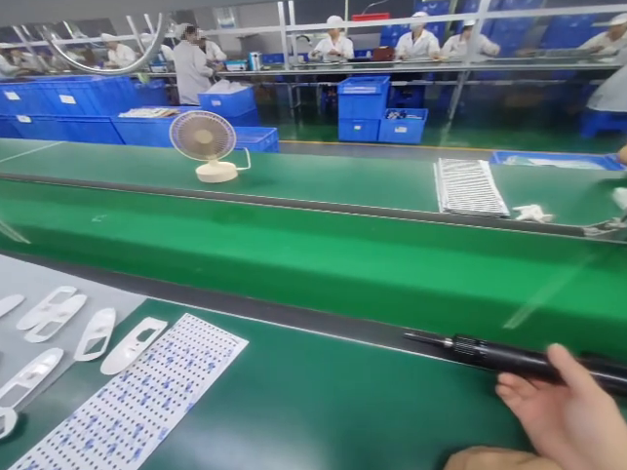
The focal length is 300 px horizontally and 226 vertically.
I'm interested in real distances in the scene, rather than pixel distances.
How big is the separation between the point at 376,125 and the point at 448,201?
8.761 ft

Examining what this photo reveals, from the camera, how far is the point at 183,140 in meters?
0.733

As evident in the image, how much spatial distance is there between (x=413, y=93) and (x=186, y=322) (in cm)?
482.1

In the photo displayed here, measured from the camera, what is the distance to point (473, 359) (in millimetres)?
331

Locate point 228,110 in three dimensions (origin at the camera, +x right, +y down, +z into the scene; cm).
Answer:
(-94.4, -182.6, 326.9)

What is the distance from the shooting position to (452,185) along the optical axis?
2.325ft

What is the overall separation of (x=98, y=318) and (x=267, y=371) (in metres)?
0.281

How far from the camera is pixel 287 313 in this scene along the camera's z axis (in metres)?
0.435

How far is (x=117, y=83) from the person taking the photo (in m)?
2.281

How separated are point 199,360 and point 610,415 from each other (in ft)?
1.336

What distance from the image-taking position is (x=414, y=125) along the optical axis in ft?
10.327

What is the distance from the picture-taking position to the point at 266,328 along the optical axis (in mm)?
413

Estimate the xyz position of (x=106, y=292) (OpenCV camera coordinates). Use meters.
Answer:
(-0.339, 0.124, 0.489)

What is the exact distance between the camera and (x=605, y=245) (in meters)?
0.572

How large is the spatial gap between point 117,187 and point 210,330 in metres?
0.593

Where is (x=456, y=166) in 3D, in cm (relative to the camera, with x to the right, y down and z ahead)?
(37.9, -24.3, 80.3)

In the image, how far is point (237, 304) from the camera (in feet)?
1.516

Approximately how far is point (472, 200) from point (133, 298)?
698 millimetres
